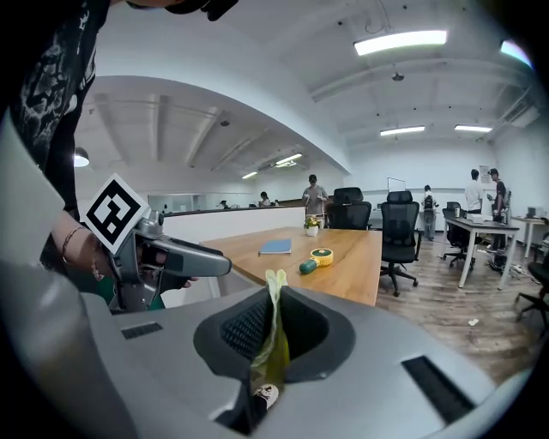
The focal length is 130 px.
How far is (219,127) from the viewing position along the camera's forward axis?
3264 mm

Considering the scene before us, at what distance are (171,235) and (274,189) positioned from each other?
5961 millimetres

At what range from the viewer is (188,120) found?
265.6 cm

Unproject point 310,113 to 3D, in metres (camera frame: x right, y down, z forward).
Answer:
(0.694, -2.297, 2.229)

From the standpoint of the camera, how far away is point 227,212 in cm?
105.2

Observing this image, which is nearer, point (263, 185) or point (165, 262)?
point (165, 262)

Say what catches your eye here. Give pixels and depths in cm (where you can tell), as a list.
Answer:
- fan (315, 258): 42.5 cm
- cloth (273, 343)

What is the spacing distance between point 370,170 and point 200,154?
22.133 ft

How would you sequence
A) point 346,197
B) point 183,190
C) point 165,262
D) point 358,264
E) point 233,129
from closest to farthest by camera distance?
1. point 165,262
2. point 358,264
3. point 346,197
4. point 233,129
5. point 183,190

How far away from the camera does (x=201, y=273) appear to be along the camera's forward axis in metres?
0.132

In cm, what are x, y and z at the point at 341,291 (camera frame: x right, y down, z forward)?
(15.9, 17.0, 27.8)

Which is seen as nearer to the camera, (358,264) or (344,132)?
(358,264)

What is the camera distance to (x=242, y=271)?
0.457 metres

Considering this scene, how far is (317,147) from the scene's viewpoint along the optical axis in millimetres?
2428

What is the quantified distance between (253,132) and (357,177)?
402.2cm

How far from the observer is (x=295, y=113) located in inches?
73.44

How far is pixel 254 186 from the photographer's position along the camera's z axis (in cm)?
645.8

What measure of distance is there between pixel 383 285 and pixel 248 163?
6589 millimetres
